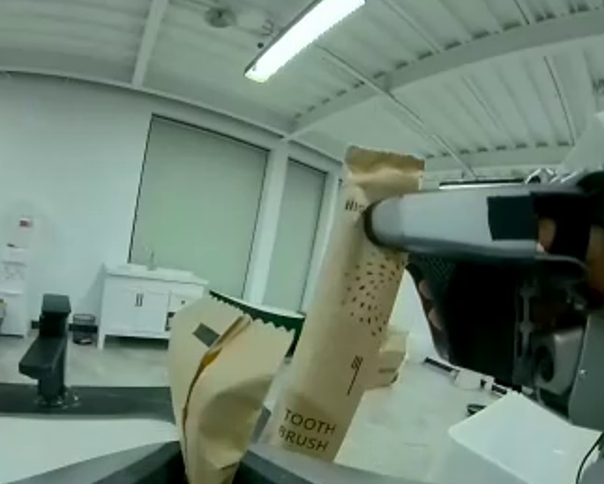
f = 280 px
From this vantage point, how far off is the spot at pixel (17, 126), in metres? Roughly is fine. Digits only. 2.1
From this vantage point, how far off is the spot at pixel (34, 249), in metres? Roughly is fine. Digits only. 2.1
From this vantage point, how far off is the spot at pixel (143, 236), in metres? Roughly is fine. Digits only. 3.1
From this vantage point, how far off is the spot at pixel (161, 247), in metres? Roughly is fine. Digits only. 3.3
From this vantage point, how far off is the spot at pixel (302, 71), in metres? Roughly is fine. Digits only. 3.0
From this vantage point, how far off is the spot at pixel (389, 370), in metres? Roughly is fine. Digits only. 3.4
